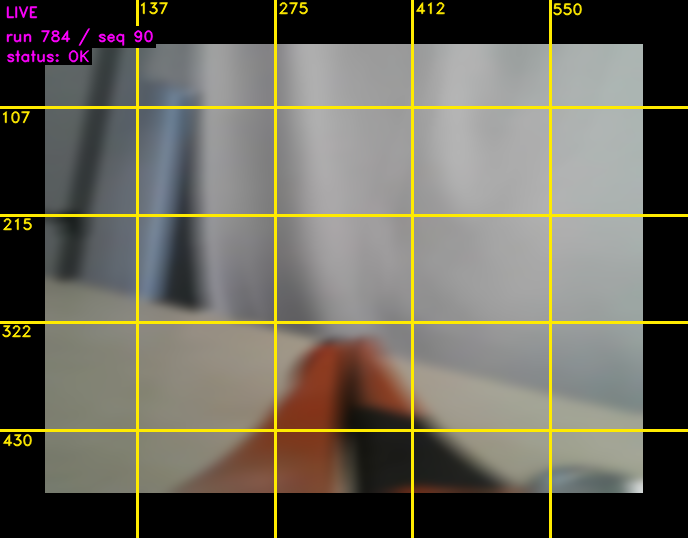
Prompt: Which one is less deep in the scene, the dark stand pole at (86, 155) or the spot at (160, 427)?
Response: spot at (160, 427)

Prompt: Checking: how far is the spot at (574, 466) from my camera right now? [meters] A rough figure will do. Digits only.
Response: 0.49

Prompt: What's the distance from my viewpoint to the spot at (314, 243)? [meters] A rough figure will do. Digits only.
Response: 0.74

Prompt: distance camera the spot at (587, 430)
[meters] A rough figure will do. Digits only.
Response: 0.62

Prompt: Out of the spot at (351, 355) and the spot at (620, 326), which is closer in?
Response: spot at (351, 355)

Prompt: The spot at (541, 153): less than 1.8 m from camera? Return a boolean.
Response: true

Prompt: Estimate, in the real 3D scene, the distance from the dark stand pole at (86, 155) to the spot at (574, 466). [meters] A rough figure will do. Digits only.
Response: 0.83

